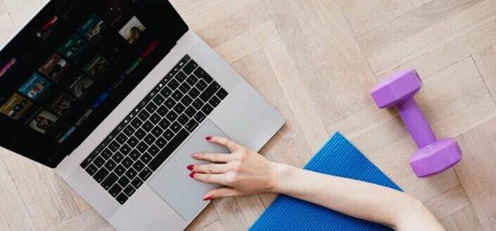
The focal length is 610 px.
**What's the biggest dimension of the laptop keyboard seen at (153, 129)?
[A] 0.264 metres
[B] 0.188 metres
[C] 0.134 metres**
[A]

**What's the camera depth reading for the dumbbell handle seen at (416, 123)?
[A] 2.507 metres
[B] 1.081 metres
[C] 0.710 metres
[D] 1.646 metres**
[B]

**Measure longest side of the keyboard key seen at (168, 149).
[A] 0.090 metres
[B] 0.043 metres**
[A]

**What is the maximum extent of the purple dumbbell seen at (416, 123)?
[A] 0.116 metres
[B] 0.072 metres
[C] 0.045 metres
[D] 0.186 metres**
[D]

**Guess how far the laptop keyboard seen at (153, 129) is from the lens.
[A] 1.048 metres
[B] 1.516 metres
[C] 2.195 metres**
[A]

